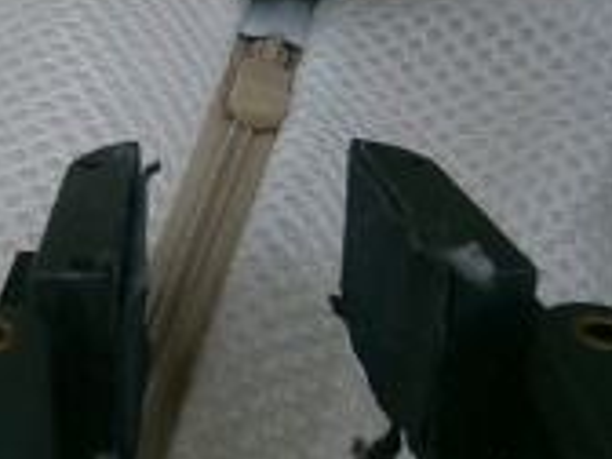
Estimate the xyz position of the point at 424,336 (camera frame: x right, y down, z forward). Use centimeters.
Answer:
(1.1, 1.0, 7.8)

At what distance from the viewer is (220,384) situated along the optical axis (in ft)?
0.35

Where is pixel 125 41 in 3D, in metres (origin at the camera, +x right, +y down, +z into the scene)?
(-0.035, -0.037, 0.148)

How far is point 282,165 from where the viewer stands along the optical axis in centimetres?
13.0

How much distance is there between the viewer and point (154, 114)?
0.14m

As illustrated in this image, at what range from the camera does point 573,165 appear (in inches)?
5.01

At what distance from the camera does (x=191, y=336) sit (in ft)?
0.37

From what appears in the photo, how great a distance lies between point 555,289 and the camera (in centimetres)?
11.8

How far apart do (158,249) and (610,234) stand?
67 mm

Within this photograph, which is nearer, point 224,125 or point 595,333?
point 595,333

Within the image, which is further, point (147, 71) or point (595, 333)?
point (147, 71)

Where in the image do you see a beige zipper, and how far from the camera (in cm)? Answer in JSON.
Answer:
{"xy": [194, 242], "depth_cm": 12.2}

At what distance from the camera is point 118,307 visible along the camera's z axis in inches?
2.84

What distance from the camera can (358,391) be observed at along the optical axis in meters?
0.10

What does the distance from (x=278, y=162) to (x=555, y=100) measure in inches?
1.77

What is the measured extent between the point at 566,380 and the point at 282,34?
0.10 metres

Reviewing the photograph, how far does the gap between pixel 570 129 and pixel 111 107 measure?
0.07 m
